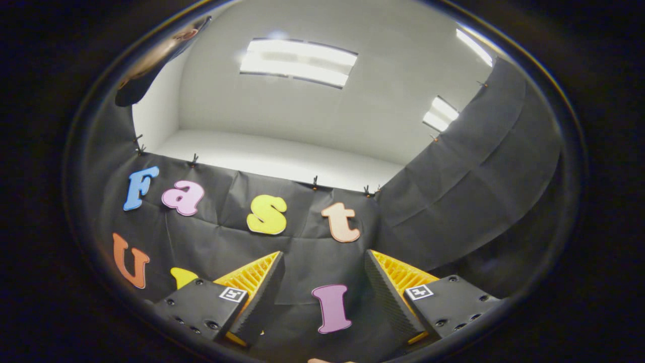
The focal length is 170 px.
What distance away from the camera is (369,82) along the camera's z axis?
1.60 m

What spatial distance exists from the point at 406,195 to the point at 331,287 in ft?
2.93

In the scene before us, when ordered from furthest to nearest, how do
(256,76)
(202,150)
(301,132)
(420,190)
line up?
(301,132) → (202,150) → (256,76) → (420,190)

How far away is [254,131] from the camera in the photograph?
7.517ft

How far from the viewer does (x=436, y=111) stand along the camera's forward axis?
1.88 m

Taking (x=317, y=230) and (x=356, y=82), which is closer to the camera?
(x=317, y=230)

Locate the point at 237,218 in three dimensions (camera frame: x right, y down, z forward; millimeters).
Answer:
(-505, 223, 842)

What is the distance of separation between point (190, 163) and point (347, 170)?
2.17 meters

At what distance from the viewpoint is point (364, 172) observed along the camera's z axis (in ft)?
8.81

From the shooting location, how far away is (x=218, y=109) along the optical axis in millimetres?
1765

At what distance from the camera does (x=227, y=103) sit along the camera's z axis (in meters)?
1.71

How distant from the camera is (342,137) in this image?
253.6 centimetres

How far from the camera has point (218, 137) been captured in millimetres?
2066

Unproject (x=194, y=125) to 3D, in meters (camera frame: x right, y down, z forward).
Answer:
(-2.195, -1.148, 1.907)

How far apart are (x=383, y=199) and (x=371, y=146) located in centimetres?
165.7

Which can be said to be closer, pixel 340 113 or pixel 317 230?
pixel 317 230

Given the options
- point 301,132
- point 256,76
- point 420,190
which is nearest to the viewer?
point 420,190

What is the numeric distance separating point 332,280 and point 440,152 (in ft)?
3.73

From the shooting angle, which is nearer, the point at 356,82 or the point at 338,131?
the point at 356,82

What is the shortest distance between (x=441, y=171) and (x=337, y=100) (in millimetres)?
1693

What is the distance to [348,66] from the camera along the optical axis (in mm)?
1398

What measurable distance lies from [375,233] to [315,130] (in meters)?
1.92

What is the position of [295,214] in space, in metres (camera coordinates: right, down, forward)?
(-0.187, 0.226, 1.074)
